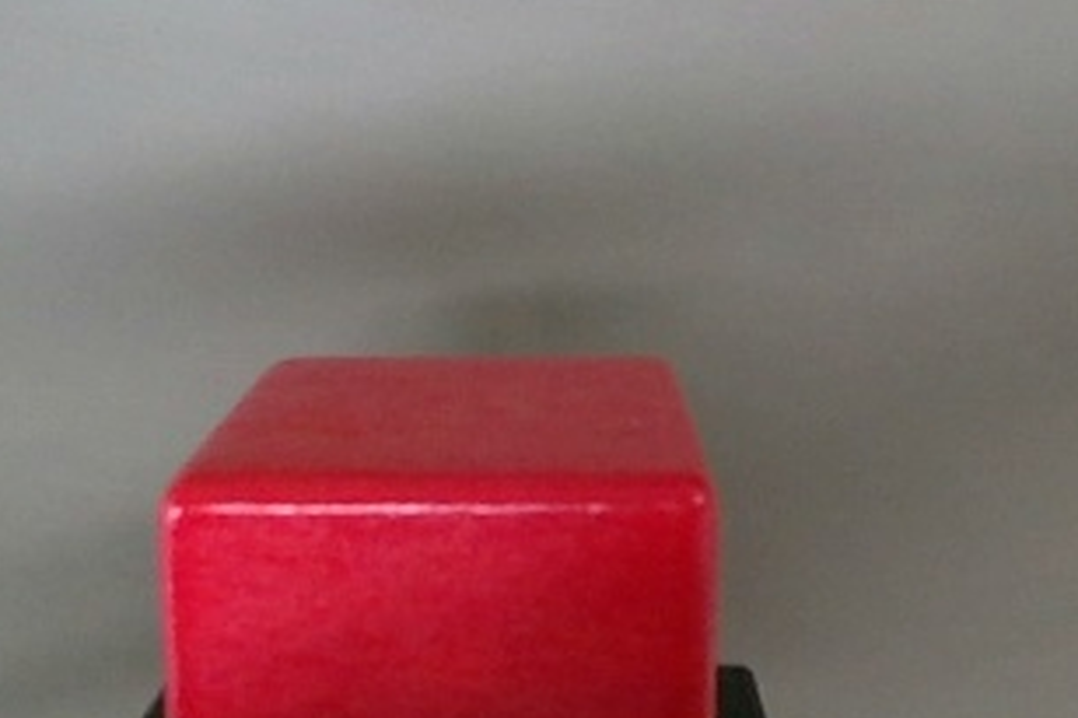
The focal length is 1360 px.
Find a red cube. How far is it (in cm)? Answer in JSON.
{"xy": [439, 565], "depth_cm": 12.3}
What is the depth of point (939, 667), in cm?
29.8
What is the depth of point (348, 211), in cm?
26.6
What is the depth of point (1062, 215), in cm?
28.3
